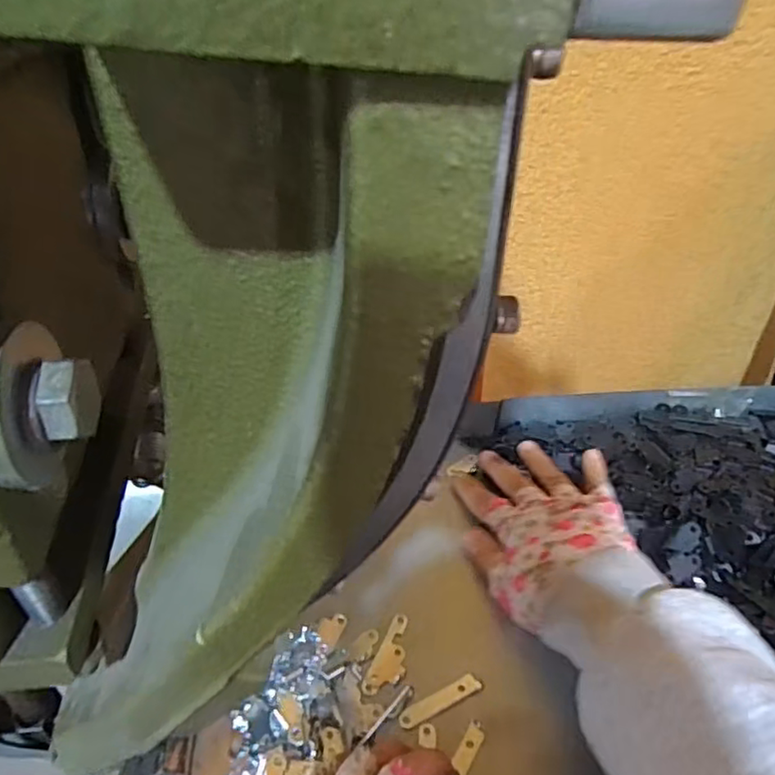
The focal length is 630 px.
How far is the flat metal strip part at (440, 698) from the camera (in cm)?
36.0
